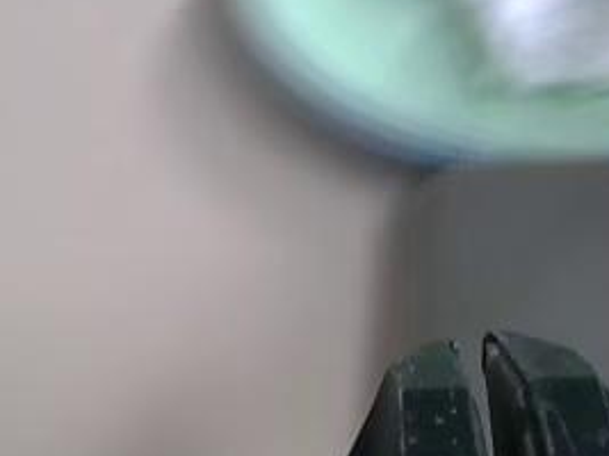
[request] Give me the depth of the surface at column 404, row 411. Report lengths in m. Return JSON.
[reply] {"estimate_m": 0.076}
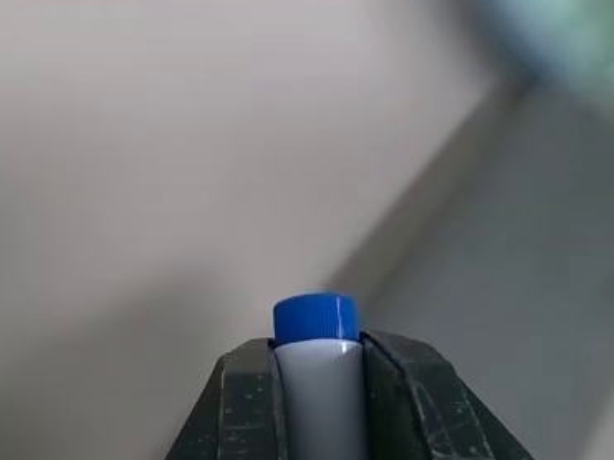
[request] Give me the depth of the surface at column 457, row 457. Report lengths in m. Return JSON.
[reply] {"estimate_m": 0.068}
